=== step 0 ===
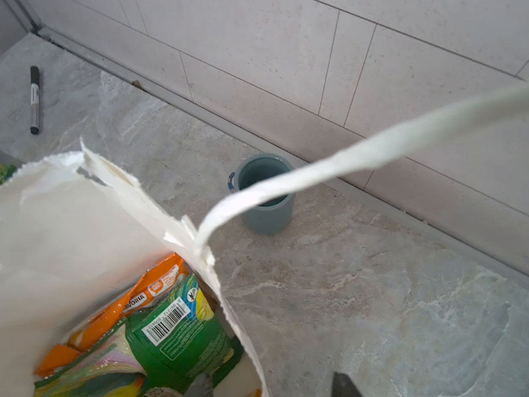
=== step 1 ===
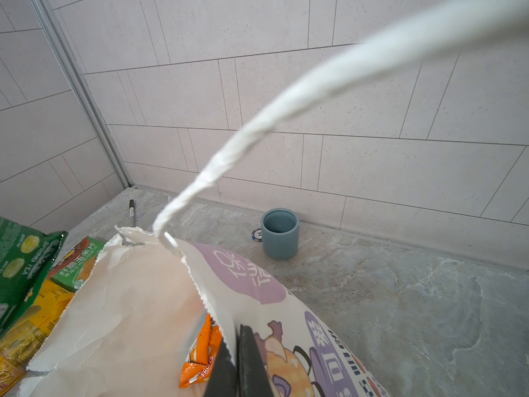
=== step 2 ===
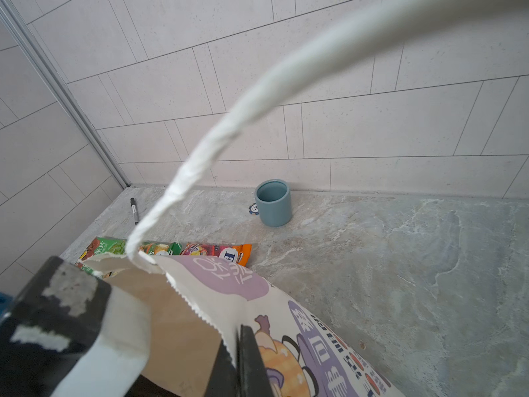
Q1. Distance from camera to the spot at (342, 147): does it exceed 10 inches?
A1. Yes.

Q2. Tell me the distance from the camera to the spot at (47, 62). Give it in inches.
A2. 22.4 inches.

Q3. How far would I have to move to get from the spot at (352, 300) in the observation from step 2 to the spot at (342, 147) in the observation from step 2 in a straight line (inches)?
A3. 11.7 inches.

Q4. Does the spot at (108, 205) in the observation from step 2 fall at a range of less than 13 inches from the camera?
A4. No.

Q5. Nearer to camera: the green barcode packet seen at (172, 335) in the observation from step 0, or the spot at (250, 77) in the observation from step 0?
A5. The green barcode packet seen at (172, 335) in the observation from step 0.

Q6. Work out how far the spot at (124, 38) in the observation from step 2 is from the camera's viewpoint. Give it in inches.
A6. 19.1 inches.

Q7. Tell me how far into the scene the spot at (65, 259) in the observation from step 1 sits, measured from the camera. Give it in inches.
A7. 17.8 inches.

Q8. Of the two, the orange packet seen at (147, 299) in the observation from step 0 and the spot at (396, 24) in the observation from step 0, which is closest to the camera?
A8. The orange packet seen at (147, 299) in the observation from step 0.

